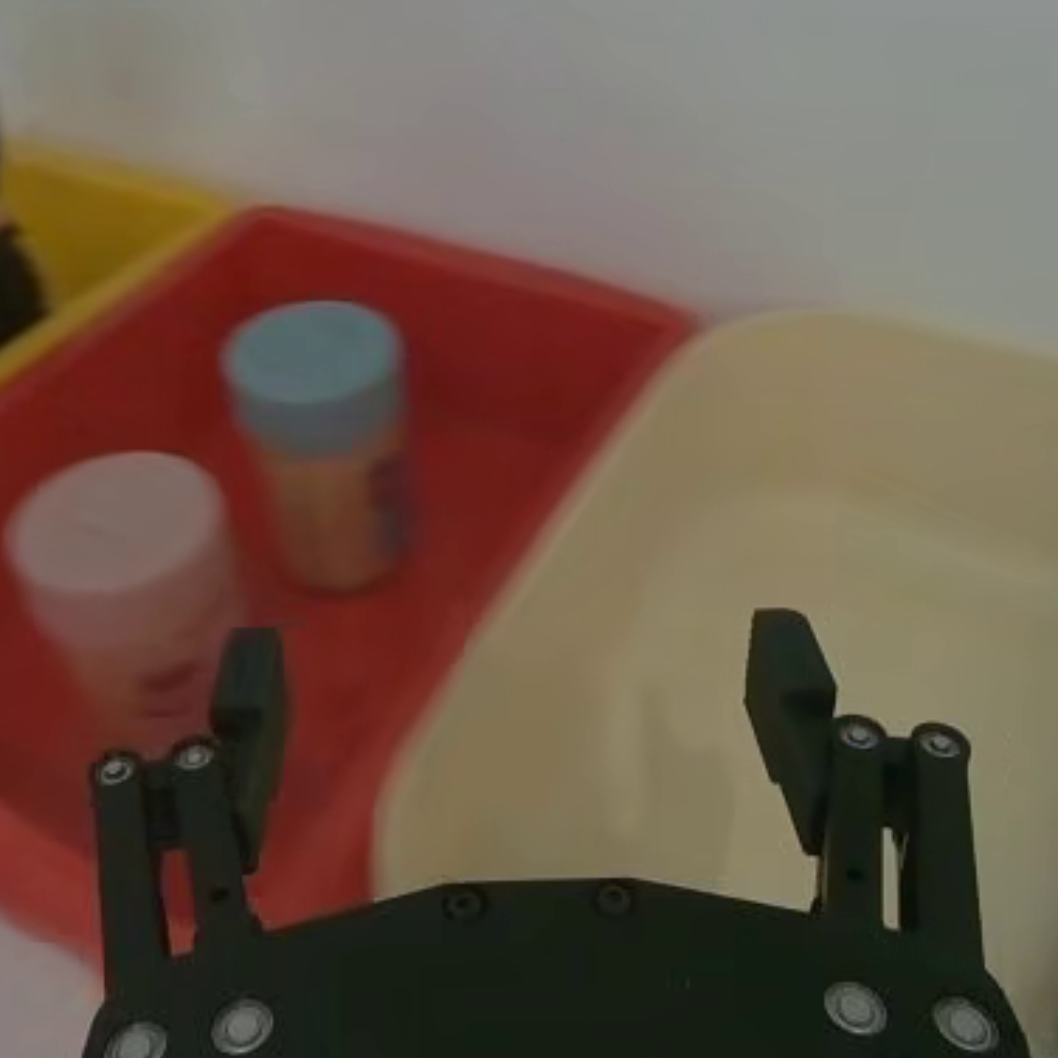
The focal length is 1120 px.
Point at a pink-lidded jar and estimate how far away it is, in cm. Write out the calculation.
Pixel: (116, 541)
Edges: (48, 639), (233, 557)
Apparent size = √((233 − 48)² + (639 − 557)²) = 202 px
Actual size ≈ 4.7 cm
Depth = focal length × actual size / apparent size = 1120 × 4.7 / 202 = 26.1 cm
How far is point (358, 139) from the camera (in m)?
0.410
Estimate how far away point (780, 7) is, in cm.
31.3
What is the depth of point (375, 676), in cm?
33.0
